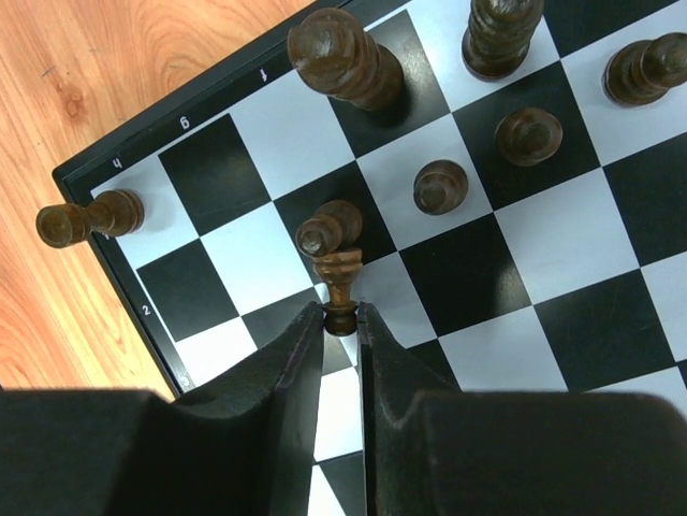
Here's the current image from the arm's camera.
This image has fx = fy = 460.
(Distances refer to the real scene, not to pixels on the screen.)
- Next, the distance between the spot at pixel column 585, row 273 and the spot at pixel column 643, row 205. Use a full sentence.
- Taking depth into account, the spot at pixel column 585, row 273 and the spot at pixel column 643, row 205 are 1.0 in apart.
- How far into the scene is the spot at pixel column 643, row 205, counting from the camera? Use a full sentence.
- Seen from the camera, the spot at pixel column 643, row 205 lies at a depth of 5.0 in.
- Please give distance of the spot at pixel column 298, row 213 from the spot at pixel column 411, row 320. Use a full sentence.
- The vector from the spot at pixel column 298, row 213 to the spot at pixel column 411, row 320 has a length of 2.0 in.
